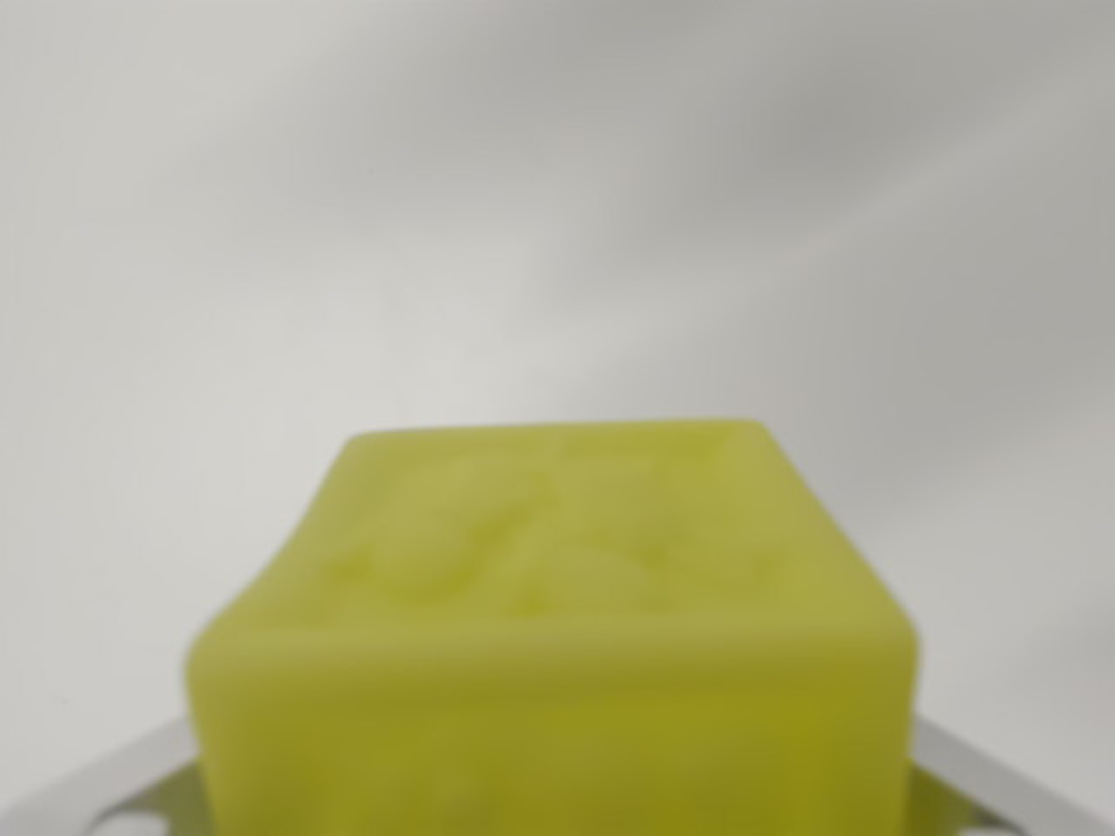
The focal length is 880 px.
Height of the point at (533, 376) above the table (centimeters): 0.0
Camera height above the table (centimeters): 30.2
